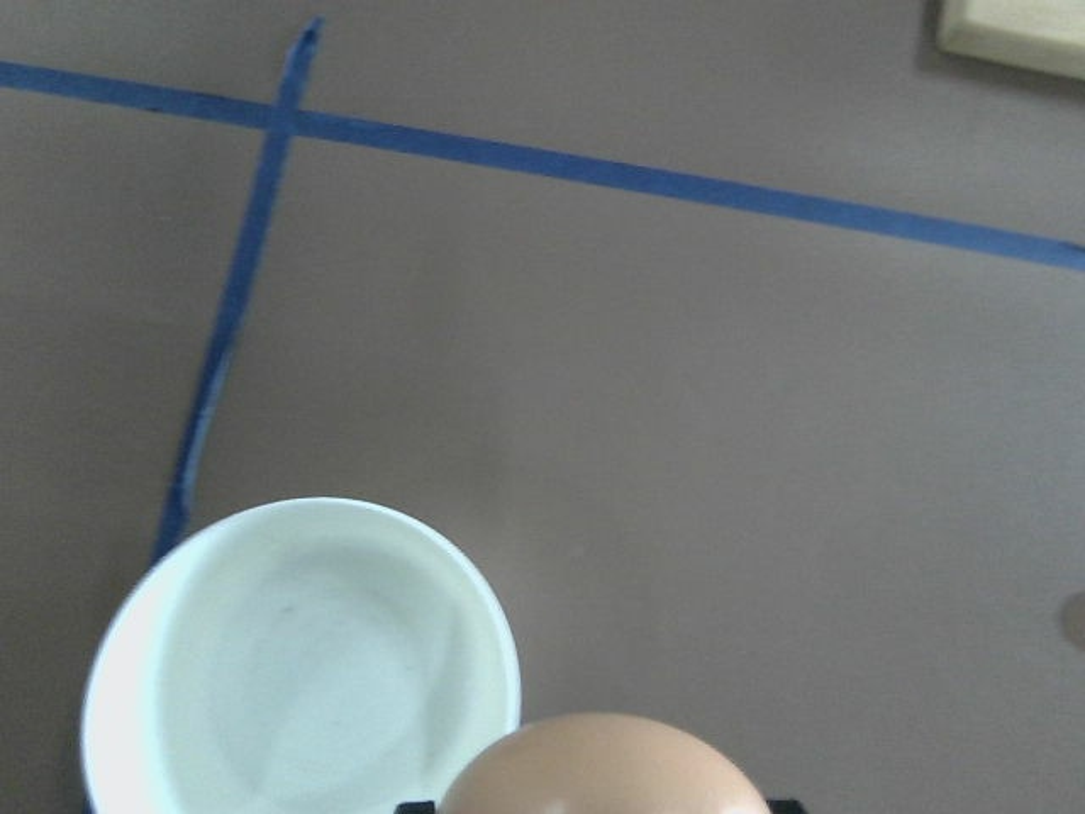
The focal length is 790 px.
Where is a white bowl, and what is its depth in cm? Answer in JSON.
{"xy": [311, 660], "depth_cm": 26.1}
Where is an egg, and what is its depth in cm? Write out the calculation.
Position in the image: (589, 762)
Endpoints: (470, 763), (733, 763)
Size in the image = 733 - 470 = 263 px
Physical size ≈ 5.2 cm
Depth = focal length × physical size / size in the image = 790 × 5.2 / 263 = 15.6 cm
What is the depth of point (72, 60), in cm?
29.5
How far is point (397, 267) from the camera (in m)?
0.29
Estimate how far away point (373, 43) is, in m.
0.30
